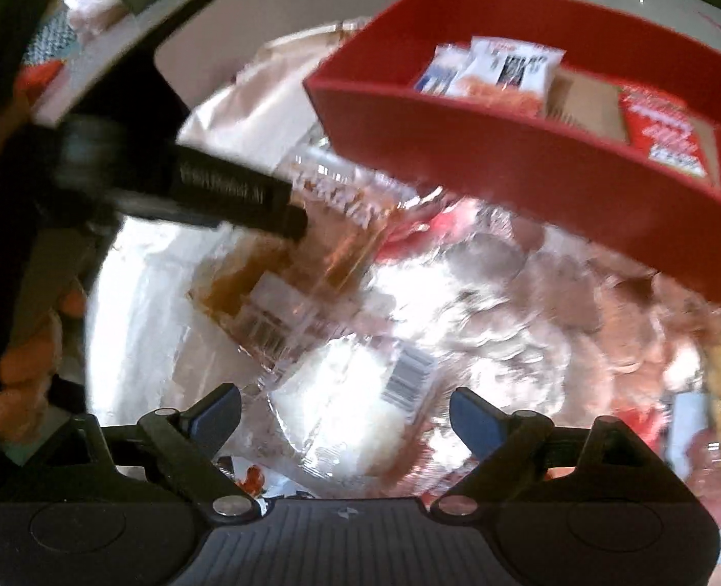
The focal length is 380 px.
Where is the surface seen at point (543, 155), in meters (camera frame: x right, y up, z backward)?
(0.084, 0.063, -0.152)

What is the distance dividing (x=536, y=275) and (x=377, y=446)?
11.6cm

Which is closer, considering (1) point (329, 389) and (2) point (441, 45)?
(1) point (329, 389)

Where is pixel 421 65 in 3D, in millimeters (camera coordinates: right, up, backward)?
(52, 191, -276)

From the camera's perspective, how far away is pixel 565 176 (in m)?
0.154

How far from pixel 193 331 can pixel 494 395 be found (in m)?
0.184

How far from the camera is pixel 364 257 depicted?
0.213 meters

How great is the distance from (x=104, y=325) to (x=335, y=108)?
0.764 ft

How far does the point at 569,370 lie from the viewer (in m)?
0.158

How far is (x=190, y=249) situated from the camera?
0.260 metres

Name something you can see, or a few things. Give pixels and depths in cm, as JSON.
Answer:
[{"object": "barcode", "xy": [408, 376], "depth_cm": 18.0}]

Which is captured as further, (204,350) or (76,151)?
(204,350)

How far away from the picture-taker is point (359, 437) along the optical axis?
0.174m

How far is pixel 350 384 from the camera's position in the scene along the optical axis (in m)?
0.187

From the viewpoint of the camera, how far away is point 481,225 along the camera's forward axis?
0.202 metres

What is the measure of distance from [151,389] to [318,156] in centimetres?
20.0

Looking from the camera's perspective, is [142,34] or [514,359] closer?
[514,359]

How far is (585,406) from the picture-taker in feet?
0.489
